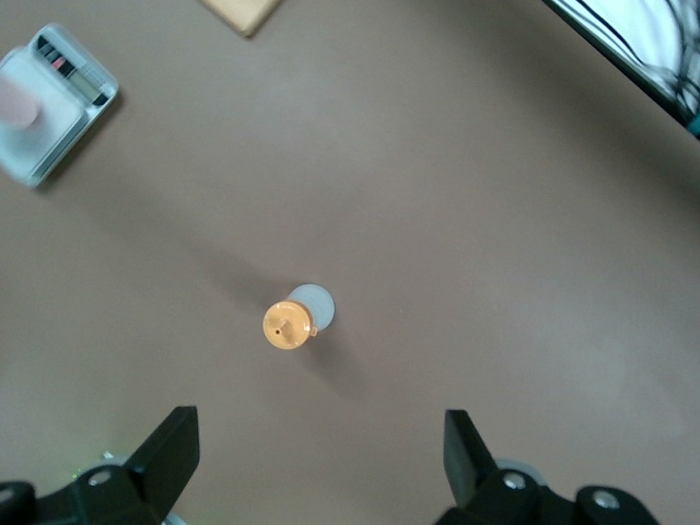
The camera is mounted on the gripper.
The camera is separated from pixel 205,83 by 625 mm.
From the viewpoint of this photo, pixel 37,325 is 652 mm away.
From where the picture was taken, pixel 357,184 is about 613 mm away.
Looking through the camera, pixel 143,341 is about 641 mm away.
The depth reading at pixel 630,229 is 589 mm.
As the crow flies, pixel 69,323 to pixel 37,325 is 52 mm.
